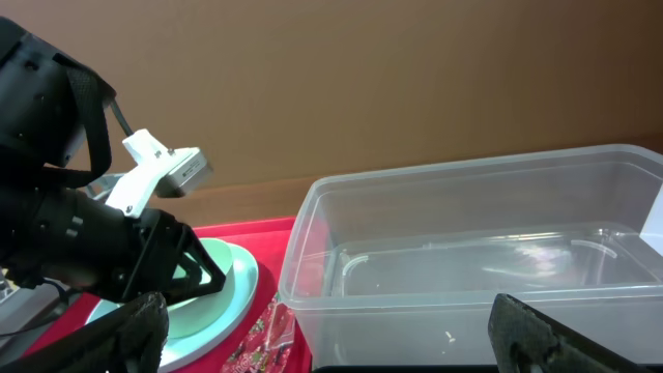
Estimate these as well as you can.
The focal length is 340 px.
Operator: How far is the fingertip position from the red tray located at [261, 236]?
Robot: Roughly 388 millimetres.
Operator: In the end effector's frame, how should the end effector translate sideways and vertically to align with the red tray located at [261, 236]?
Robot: Left 95 millimetres and down 189 millimetres.
